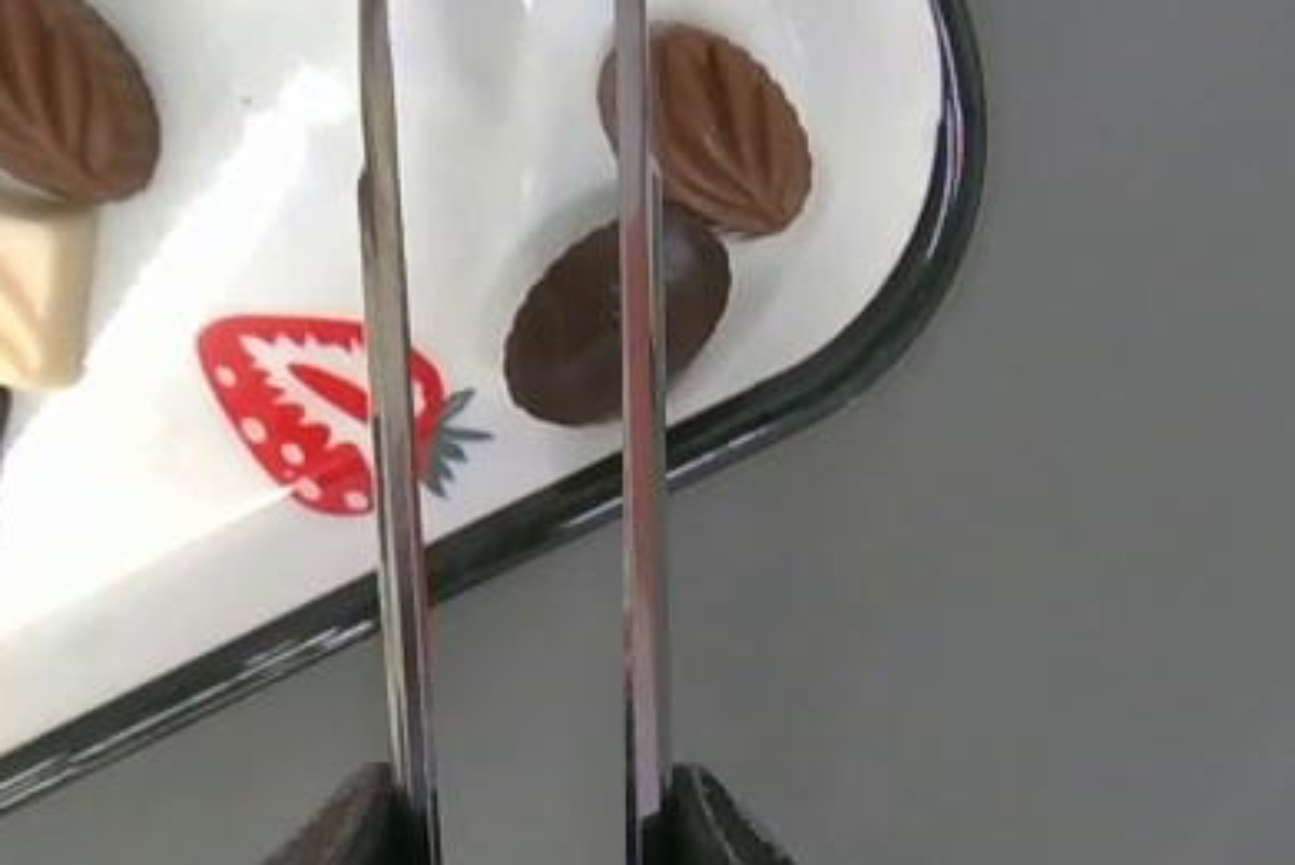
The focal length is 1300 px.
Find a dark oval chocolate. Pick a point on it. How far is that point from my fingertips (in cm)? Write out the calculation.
Where the fingertips would meet: at (536, 790), depth ≈ 14.9 cm
Dark oval chocolate: at (726, 137), depth ≈ 18.6 cm
Ahead = object depth - fingertip depth = 18.6 - 14.9 = 3.7 cm
Right of the fingertips ≈ 2.6 cm
Down from the fingertips ≈ -8.9 cm
Distance = sqrt(ahead^2 + right^2 + down^2) = sqrt(3.7^2 + 2.6^2 + (-8.9)^2) = 10.0 cm
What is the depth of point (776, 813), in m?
0.236
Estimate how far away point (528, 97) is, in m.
0.191
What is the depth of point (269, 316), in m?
0.196
